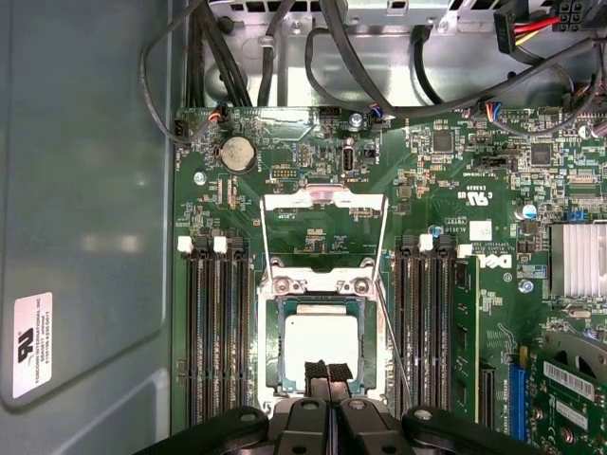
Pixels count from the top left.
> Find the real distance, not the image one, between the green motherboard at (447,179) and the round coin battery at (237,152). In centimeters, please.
roughly 12.6 cm
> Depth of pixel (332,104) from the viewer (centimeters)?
roughly 23.8 cm
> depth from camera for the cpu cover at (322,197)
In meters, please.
roughly 0.223 m
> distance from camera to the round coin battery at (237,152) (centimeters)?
roughly 22.2 cm
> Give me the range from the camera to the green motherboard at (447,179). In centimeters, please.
roughly 22.3 cm
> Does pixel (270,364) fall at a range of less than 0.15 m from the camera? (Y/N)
N
